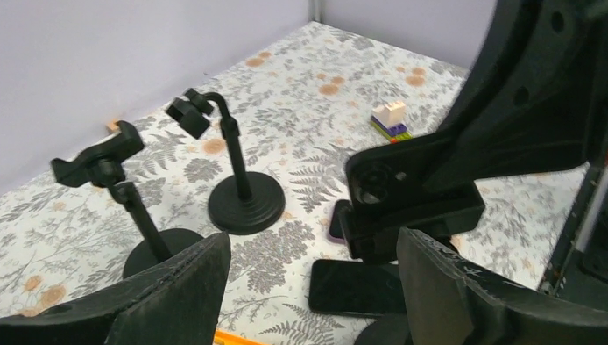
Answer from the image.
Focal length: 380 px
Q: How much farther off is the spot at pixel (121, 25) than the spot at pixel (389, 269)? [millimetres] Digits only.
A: 190
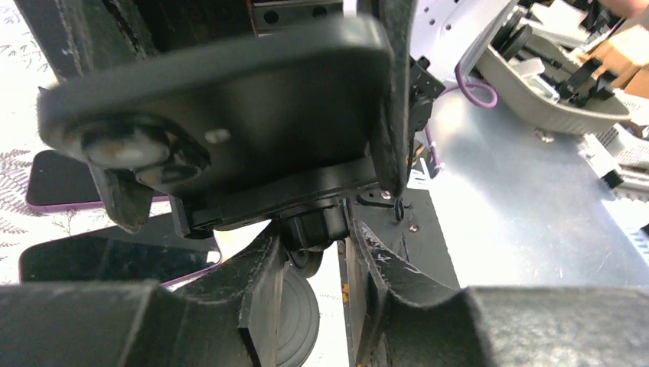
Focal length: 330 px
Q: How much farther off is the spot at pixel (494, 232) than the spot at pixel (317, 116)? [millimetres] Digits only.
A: 361
